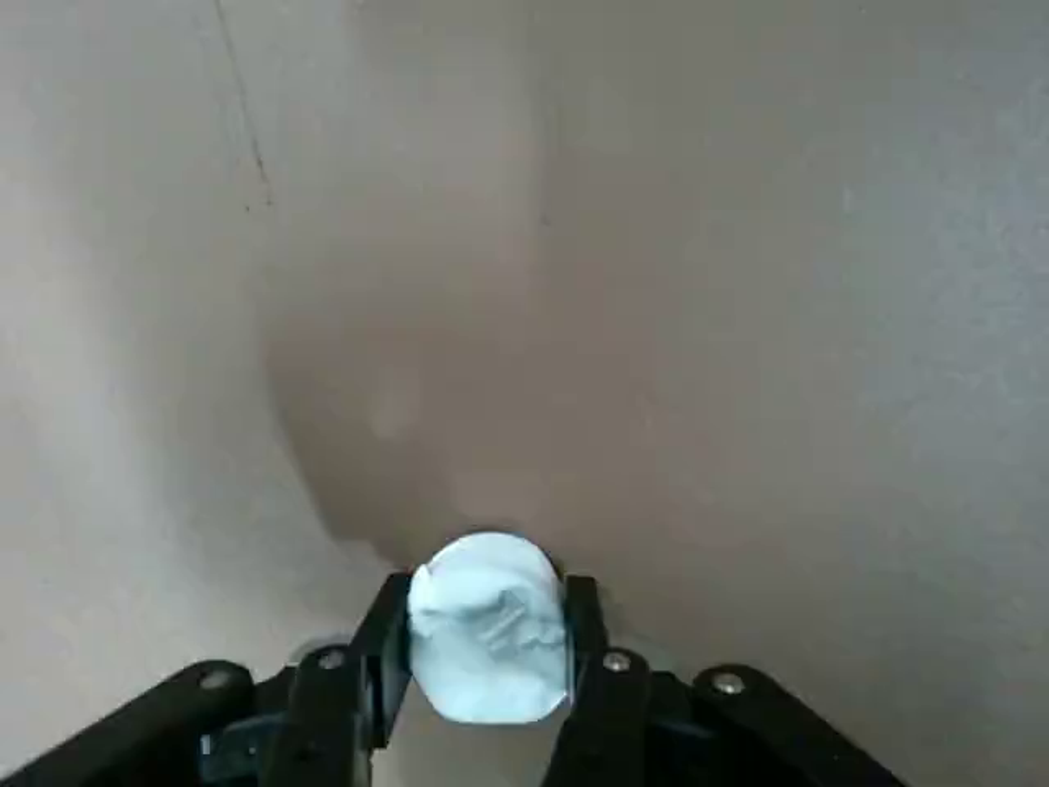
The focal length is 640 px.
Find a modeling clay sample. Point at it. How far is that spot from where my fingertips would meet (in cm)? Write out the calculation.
Where the fingertips would meet: pixel (493, 609), depth ≈ 15.6 cm
Modeling clay sample: pixel (485, 625), depth ≈ 13.8 cm
Ahead = object depth - fingertip depth = 13.8 - 15.6 = -1.8 cm
Right of the fingertips ≈ -0.1 cm
Down from the fingertips ≈ -0.2 cm
Distance = sqrt(ahead^2 + right^2 + down^2) = sqrt((-1.8)^2 + (-0.1)^2 + (-0.2)^2) = 1.8 cm
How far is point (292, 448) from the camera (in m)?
0.147
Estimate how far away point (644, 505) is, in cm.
15.2
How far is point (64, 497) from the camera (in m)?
0.150
